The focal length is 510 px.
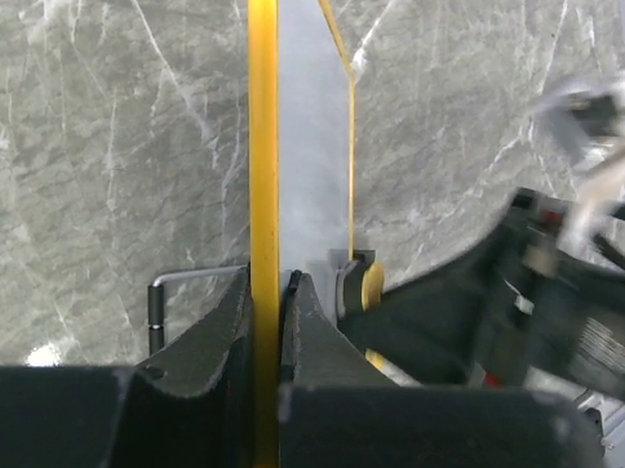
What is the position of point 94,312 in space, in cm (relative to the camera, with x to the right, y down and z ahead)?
(-14.1, 5.1, 32.3)

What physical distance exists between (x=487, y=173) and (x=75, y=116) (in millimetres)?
363

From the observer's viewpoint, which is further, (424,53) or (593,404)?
(593,404)

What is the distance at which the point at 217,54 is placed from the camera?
0.342 meters

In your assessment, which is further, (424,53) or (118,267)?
(424,53)

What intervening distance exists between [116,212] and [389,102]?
23.4 centimetres

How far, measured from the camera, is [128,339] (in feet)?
1.100

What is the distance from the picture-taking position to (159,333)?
340 millimetres

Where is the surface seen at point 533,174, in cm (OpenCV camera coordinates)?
(22.6, -6.1, 52.0)

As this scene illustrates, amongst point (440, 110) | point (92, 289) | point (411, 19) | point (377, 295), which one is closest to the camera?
point (377, 295)

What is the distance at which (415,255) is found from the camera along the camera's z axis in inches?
17.81

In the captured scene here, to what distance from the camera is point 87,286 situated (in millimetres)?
318

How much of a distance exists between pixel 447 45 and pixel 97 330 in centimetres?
36.5

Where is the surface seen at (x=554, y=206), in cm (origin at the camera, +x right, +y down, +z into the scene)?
(11.2, -1.3, 23.5)

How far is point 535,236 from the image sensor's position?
20.7cm

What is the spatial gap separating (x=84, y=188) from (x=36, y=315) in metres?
0.083

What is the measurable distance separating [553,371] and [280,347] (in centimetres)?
18.0

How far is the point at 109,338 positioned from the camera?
0.329m

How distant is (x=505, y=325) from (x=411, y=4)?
0.997 feet

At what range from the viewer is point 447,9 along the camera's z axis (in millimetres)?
439

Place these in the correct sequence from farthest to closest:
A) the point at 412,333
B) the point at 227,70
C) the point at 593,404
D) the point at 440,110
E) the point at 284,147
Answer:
1. the point at 593,404
2. the point at 440,110
3. the point at 227,70
4. the point at 412,333
5. the point at 284,147

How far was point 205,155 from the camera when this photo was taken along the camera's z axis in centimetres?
34.7

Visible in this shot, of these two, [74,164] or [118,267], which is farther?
[118,267]
